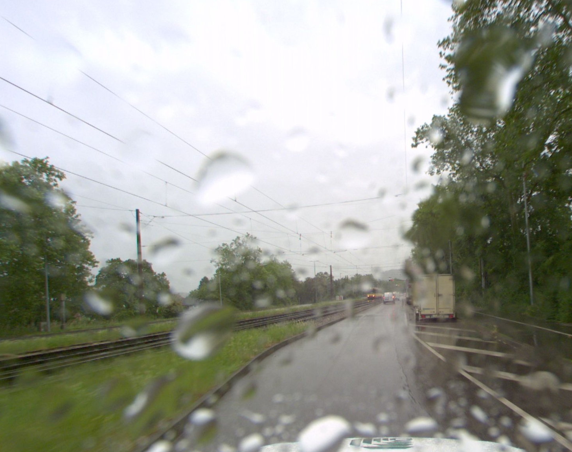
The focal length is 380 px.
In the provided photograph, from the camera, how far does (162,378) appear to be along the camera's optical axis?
568 cm

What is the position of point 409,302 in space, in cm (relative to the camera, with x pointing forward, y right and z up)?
(4836, 1654, -989)

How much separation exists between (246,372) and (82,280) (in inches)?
1305

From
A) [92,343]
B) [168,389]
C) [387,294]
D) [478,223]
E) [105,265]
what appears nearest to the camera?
[168,389]

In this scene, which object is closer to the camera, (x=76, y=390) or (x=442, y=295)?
(x=76, y=390)

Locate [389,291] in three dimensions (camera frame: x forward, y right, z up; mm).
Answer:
(56076, 15868, -9774)

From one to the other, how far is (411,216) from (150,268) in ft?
139

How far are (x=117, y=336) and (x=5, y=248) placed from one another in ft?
51.6

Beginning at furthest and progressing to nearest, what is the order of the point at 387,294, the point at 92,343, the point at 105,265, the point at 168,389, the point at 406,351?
the point at 105,265 > the point at 387,294 > the point at 92,343 > the point at 406,351 > the point at 168,389

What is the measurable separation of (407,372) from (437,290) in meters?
13.5

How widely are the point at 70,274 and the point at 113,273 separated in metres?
30.1

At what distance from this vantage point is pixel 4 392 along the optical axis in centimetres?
535

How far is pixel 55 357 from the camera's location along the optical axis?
1130 centimetres

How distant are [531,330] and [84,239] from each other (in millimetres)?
39640

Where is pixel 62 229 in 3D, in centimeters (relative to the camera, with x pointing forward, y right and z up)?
(3534, -1681, -72)

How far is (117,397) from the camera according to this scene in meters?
4.78

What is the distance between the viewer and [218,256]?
71059 mm

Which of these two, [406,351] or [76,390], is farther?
[406,351]

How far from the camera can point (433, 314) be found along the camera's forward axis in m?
18.8

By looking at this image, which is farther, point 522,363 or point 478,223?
point 478,223

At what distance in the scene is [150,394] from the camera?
200 inches

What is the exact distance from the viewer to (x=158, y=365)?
6.94m

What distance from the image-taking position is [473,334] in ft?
39.2
